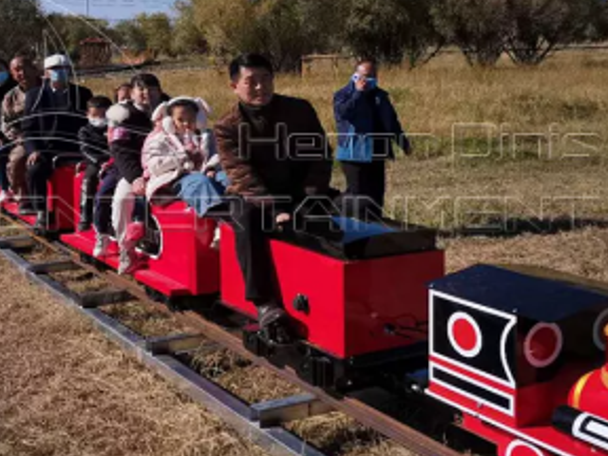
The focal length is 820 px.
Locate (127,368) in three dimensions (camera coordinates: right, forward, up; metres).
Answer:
(-1.10, 5.21, -0.87)

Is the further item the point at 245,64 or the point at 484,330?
the point at 245,64

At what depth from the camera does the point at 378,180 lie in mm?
7625

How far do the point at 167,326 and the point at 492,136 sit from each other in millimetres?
10057

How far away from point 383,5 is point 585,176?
67.9 ft

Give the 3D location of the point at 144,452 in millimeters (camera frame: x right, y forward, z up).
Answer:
(-791, 4172, -1105)

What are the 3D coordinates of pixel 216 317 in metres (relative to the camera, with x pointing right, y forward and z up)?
(-0.58, 5.52, -0.59)

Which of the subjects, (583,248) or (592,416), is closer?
(592,416)

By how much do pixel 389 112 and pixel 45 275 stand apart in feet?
11.1

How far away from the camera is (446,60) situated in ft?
120

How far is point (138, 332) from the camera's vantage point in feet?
19.1

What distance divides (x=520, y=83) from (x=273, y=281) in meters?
16.8

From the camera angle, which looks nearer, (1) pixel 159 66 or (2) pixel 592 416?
(2) pixel 592 416

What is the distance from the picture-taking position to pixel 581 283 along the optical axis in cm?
349

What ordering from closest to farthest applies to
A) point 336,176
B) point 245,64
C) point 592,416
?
point 592,416 → point 245,64 → point 336,176

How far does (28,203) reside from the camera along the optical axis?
8.22m

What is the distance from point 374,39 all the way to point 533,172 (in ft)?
68.9

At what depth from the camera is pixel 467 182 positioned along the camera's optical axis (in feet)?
37.6

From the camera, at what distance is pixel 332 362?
412cm

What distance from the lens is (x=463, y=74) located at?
73.1 ft

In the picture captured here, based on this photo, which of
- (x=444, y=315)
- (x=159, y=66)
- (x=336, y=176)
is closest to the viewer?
(x=444, y=315)

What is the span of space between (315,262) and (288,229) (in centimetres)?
34

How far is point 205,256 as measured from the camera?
521cm
